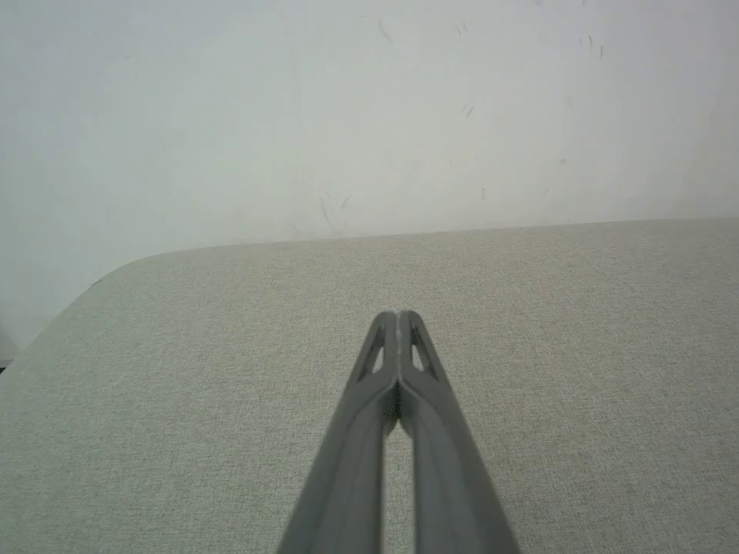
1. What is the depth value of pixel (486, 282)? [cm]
35.5
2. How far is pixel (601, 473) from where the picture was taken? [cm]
20.2
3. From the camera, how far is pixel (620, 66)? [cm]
48.1
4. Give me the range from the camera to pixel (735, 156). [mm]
540
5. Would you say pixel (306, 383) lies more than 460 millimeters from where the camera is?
No.
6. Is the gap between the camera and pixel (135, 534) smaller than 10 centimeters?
No.
